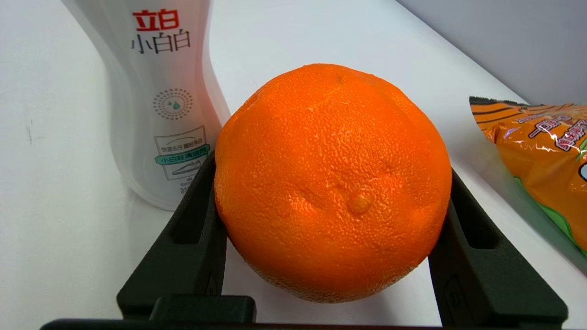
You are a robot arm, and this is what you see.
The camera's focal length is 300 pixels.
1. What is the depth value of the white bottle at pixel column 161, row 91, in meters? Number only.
0.10
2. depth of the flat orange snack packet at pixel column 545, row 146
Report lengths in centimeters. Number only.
16
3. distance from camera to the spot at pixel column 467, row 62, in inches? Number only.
12
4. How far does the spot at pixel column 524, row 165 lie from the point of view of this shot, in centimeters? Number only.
17
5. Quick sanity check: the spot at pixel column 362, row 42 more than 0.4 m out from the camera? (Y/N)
N
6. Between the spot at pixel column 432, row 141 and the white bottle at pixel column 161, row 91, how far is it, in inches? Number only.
3
